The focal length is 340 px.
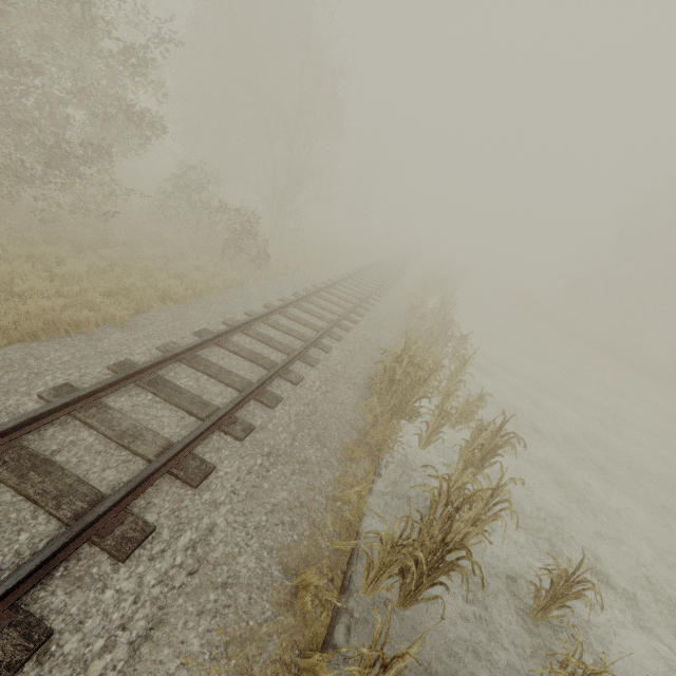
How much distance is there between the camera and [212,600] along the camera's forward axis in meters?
3.24

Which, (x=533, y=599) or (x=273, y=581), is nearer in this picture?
(x=273, y=581)

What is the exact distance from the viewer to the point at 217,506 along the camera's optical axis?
13.1 ft

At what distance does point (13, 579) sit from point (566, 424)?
48.7 ft

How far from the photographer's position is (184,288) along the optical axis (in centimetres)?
980

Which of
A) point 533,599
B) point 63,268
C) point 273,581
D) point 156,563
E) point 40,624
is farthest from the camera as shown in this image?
point 63,268

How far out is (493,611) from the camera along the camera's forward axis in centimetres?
488

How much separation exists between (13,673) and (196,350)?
15.5 feet

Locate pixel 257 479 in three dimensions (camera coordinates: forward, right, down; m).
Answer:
(4.61, -1.10, 1.92)

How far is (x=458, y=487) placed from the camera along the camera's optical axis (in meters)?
5.82

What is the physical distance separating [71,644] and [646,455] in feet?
55.4

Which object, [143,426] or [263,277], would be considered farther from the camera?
[263,277]

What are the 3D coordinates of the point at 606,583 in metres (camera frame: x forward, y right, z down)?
(6.14, 4.89, 4.46)

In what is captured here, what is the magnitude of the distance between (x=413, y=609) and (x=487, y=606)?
1.28 meters

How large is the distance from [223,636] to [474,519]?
12.6 feet

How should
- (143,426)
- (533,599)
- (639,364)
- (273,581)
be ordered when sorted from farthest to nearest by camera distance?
(639,364) > (533,599) > (143,426) > (273,581)

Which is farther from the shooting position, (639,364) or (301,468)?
(639,364)

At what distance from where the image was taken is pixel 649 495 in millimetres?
9789

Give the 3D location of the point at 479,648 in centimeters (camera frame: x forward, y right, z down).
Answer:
(435, 181, 399)

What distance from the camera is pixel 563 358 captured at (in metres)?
22.5

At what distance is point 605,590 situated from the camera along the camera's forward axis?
19.6 feet

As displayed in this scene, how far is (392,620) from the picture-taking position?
426cm
